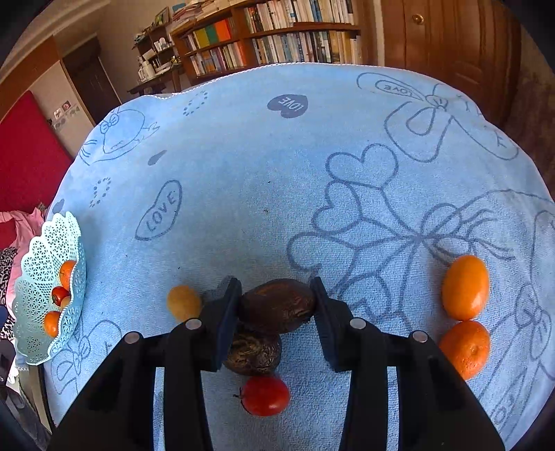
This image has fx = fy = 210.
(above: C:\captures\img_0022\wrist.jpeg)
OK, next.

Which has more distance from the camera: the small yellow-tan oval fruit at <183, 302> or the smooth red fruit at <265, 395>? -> the small yellow-tan oval fruit
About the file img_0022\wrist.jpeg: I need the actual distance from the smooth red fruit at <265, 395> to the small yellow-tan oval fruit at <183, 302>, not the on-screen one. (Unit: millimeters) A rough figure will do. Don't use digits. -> eighty-one millimetres
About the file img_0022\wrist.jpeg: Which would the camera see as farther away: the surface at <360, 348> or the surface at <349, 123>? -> the surface at <349, 123>
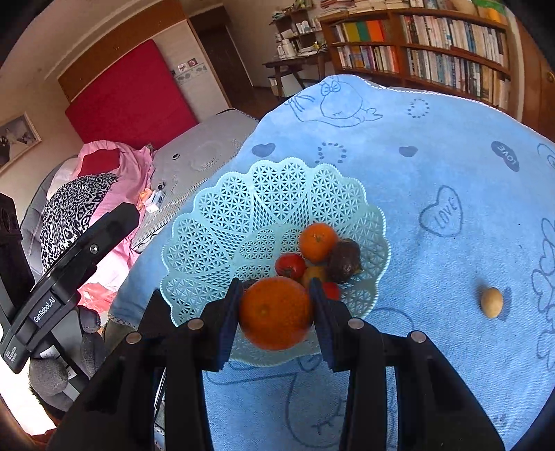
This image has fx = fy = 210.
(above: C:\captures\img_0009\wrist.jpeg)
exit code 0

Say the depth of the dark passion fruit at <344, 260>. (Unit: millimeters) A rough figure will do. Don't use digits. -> one hundred sixty-three millimetres
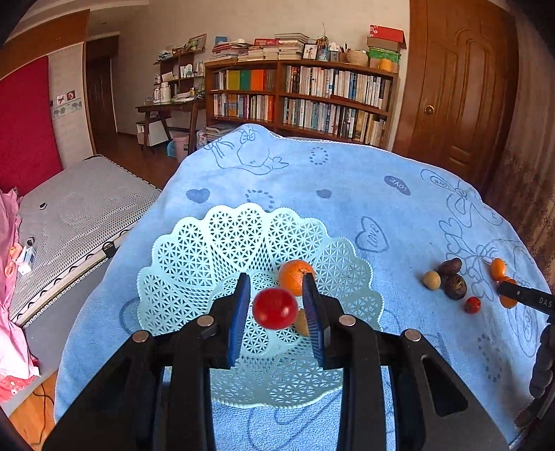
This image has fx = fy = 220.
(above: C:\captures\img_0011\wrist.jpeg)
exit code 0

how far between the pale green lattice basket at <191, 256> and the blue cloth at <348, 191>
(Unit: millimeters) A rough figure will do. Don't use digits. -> three hundred fifteen millimetres
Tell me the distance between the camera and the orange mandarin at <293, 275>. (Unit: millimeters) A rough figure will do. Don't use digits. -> two hundred fifteen millimetres
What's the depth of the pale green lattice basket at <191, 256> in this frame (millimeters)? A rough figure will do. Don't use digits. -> two hundred eighteen millimetres
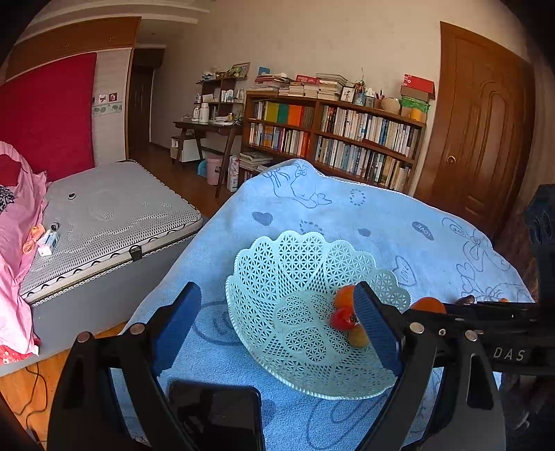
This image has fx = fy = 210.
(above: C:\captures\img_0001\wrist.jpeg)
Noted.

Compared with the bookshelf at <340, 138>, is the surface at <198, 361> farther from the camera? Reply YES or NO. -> NO
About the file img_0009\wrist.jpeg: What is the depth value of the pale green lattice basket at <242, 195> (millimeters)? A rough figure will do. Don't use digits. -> two hundred sixty-two millimetres
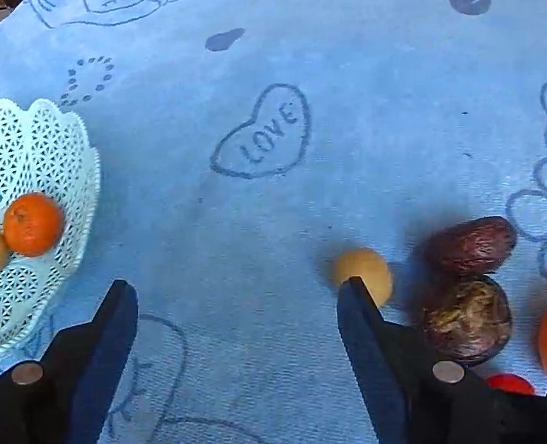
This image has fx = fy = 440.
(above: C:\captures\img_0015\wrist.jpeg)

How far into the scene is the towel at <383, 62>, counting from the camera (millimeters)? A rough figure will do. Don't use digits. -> two hundred eighty-five millimetres
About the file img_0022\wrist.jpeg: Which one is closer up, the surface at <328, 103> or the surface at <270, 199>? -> the surface at <270, 199>
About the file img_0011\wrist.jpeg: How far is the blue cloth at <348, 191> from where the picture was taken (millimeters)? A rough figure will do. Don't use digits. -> four hundred ten millimetres
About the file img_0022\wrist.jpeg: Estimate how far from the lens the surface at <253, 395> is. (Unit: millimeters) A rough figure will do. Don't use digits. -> ninety millimetres
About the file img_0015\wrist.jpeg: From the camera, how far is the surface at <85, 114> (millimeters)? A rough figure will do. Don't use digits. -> three hundred fifteen millimetres
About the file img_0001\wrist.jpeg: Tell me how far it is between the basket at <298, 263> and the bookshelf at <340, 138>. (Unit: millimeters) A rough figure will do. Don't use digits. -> one thousand four hundred thirty-two millimetres
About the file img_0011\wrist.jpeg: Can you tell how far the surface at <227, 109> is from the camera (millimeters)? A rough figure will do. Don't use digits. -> one thousand seven hundred eighty-one millimetres
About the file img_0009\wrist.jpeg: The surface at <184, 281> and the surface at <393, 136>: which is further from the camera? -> the surface at <393, 136>
